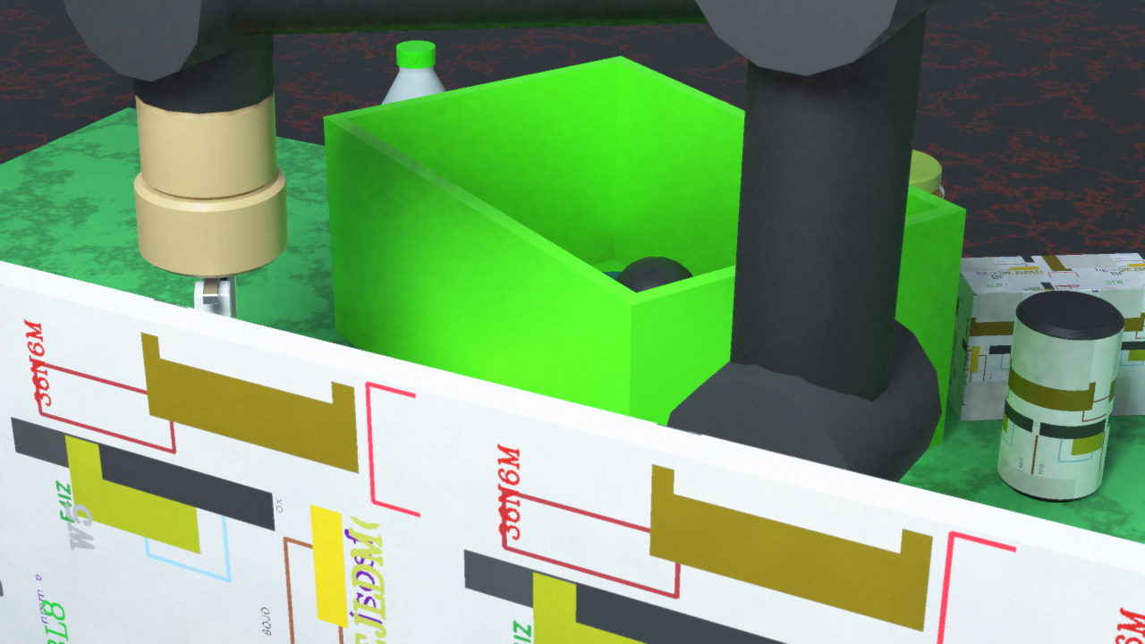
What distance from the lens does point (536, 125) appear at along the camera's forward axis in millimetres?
1436

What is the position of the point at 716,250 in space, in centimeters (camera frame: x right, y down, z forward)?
(10.8, -5.3, 140.6)

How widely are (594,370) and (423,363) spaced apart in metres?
0.225

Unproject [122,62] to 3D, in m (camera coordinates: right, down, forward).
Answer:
(-0.234, -0.135, 0.974)

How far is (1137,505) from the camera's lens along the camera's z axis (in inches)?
46.85

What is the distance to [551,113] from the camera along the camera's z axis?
1.439 m

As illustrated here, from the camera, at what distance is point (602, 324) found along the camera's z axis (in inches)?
42.84

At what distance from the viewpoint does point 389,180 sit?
127.7cm

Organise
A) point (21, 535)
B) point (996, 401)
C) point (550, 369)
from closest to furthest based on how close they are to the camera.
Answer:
point (21, 535)
point (550, 369)
point (996, 401)

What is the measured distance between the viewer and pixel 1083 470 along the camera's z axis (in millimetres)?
1181

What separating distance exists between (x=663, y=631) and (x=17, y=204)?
1023 millimetres

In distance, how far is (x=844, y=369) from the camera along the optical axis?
0.848 meters

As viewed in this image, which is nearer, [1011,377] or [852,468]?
[852,468]

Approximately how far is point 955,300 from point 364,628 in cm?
50.8

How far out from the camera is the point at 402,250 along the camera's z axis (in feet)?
4.217

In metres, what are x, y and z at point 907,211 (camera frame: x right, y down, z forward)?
(0.217, -0.072, 1.217)

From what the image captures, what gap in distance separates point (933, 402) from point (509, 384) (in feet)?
1.186

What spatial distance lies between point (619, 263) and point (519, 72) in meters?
2.497

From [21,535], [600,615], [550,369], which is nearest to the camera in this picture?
[600,615]

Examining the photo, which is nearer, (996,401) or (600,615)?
(600,615)

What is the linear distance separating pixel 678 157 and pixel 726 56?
270.5cm

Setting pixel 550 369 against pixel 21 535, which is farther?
pixel 550 369

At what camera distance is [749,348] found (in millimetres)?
860
